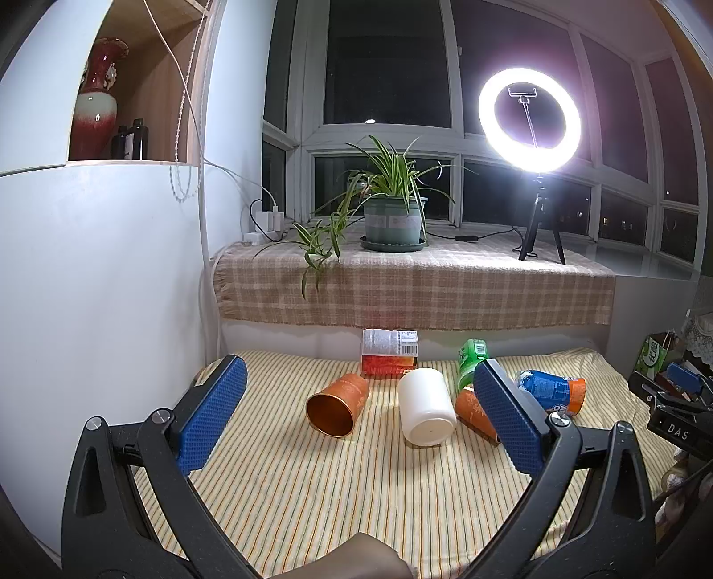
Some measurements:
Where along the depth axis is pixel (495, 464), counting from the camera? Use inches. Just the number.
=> 10.2
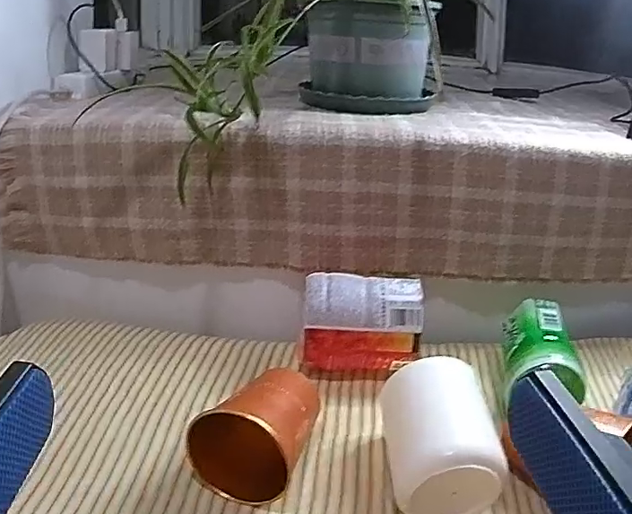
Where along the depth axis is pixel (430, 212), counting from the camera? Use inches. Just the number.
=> 18.6
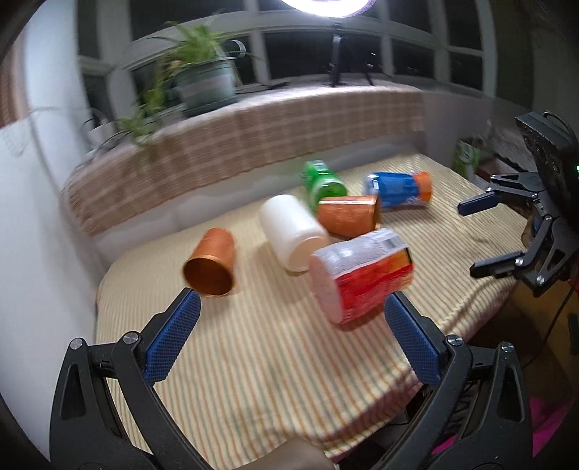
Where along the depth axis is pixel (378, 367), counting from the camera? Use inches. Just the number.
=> 7.2
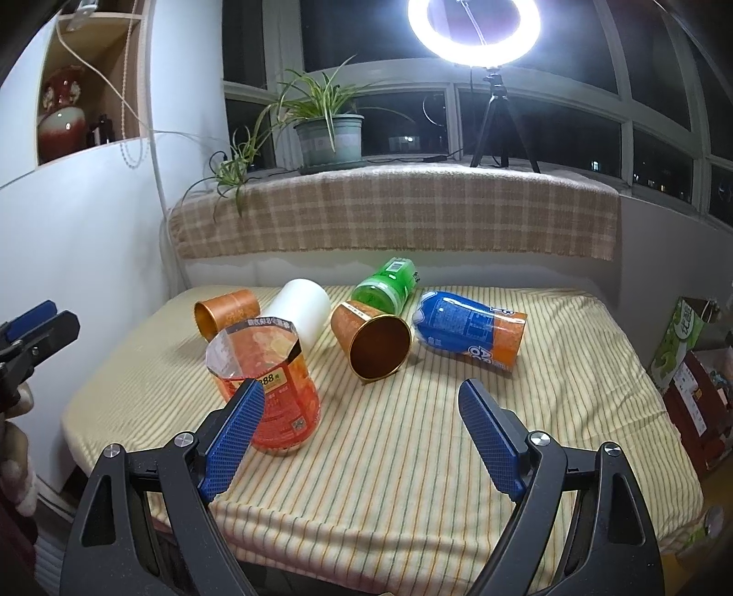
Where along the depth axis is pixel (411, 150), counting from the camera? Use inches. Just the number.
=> 40.8
